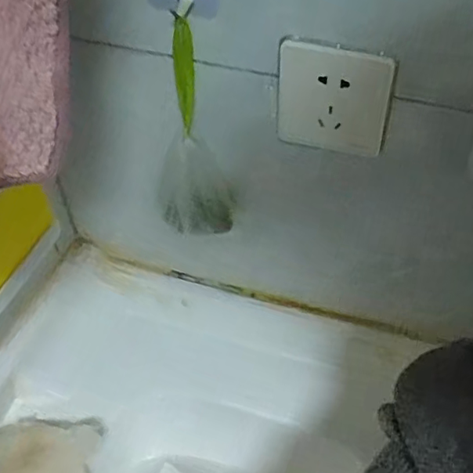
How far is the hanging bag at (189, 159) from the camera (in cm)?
50.1
